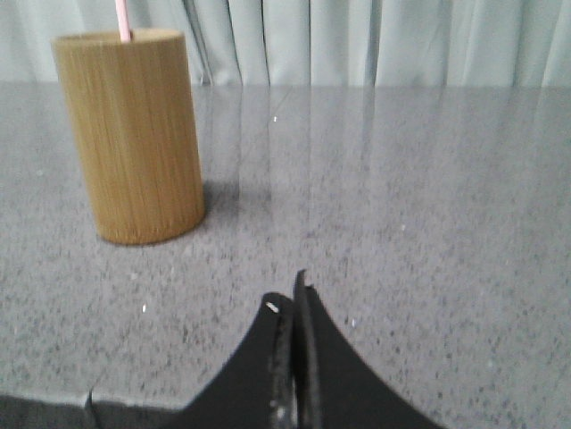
Question: How long is the bamboo cup in reality? [metres]
Answer: It measures roughly 0.151 meters.

Question: how wide the bamboo cup is? [metres]
Answer: It measures about 0.074 meters.

